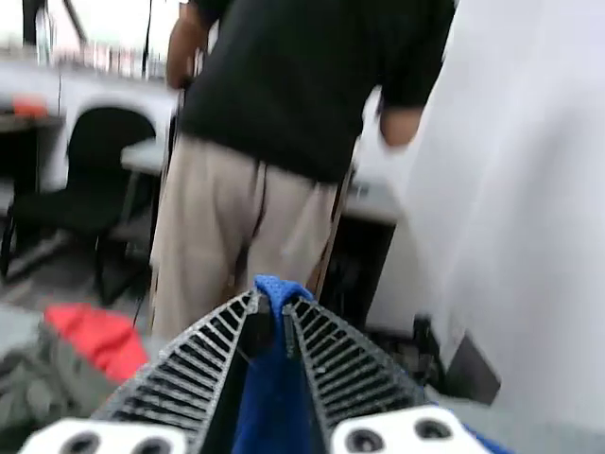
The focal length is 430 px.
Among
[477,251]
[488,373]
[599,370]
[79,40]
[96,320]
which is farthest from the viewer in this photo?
[79,40]

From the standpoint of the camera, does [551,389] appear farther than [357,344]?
Yes

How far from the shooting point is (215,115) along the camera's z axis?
0.724 m

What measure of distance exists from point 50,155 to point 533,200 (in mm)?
2123

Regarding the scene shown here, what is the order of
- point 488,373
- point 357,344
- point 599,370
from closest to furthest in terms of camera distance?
point 357,344 < point 599,370 < point 488,373

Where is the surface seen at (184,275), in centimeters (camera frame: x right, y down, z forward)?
(-20.3, 10.2, 82.3)

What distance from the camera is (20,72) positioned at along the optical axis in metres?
2.046

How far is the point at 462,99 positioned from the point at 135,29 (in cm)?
147.2

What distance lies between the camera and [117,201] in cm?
189.6

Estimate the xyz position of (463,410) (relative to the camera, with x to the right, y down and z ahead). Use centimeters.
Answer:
(25.4, 27.6, 63.5)

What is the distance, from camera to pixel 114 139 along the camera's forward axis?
2.024 meters

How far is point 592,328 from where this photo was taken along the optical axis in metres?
0.940

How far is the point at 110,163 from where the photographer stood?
2.047 m

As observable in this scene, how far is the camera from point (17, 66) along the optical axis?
2039 millimetres

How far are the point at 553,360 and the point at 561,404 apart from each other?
0.098 metres

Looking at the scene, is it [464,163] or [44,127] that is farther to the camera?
[44,127]

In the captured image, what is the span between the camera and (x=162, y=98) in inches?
80.63

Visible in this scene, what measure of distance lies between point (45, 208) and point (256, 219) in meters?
1.295

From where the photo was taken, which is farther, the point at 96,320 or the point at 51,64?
the point at 51,64

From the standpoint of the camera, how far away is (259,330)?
120 mm

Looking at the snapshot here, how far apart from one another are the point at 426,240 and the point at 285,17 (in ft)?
4.178

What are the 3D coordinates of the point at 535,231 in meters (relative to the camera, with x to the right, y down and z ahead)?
(0.664, 0.025, 1.174)

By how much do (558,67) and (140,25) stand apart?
1.706 m
